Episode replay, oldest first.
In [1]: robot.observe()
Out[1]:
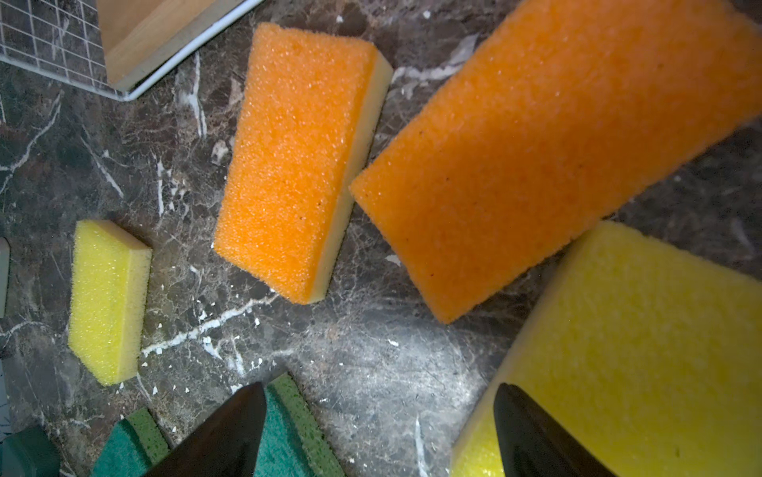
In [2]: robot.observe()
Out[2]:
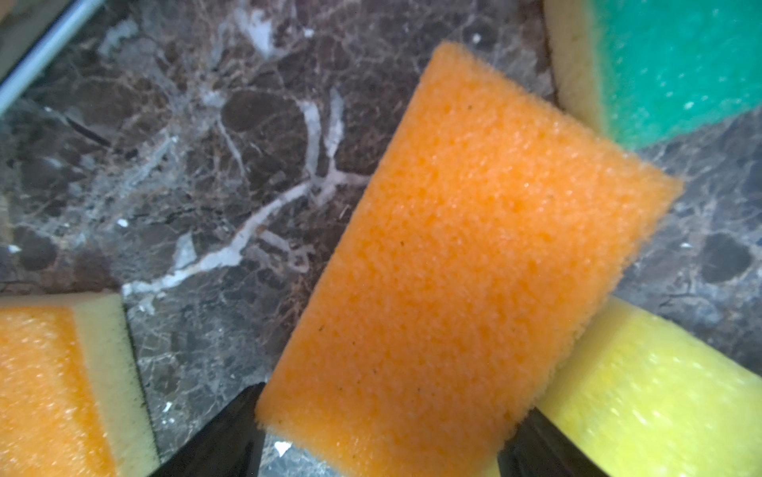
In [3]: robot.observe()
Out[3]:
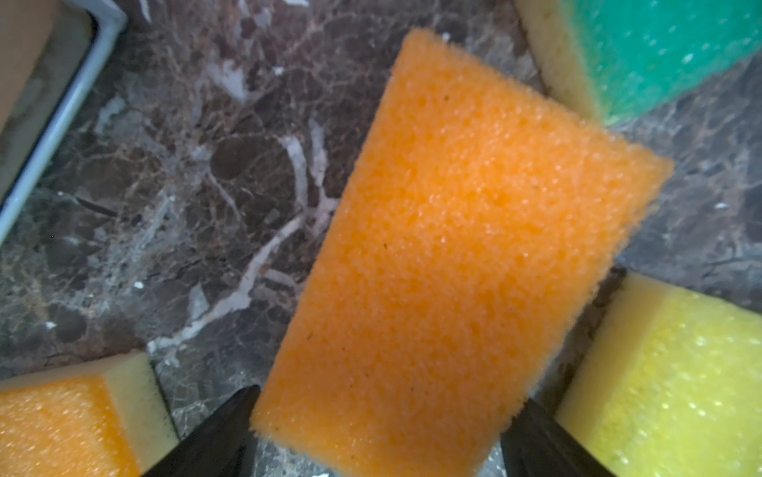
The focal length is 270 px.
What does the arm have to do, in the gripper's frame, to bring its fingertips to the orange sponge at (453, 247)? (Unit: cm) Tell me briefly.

Move the gripper 2.0 cm right, 5.7 cm up and 0.1 cm back.

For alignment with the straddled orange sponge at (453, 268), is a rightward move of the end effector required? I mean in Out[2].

Yes.

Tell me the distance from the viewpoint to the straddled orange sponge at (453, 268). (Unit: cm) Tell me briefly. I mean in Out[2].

The camera is 6.7 cm from the straddled orange sponge at (453, 268).

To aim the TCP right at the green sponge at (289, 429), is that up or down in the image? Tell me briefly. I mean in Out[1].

That's a move down.

